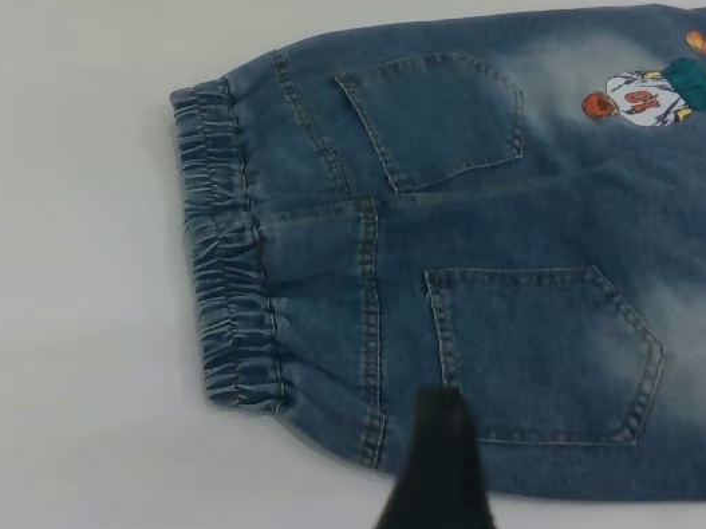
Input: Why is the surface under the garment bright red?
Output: It isn't red; the surface under the garment is a pale, whitish grey.
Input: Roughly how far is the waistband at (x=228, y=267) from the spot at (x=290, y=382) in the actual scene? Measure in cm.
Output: 8.3 cm.
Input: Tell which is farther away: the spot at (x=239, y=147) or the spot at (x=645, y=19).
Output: The spot at (x=645, y=19).
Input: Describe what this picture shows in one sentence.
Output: A pair of blue denim bottoms with an elastic waist, two patch pockets and a colorful cartoon-like design lies on a pale surface, with a blurry dark shape at the bottom edge.
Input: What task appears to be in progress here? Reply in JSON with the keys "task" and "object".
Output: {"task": "handling a garment laid flat, possibly to fold it", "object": "denim bottoms"}
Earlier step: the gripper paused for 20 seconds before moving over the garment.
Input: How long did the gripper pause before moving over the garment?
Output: It paused for 20 seconds.
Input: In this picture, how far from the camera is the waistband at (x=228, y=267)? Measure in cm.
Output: 49.1 cm.
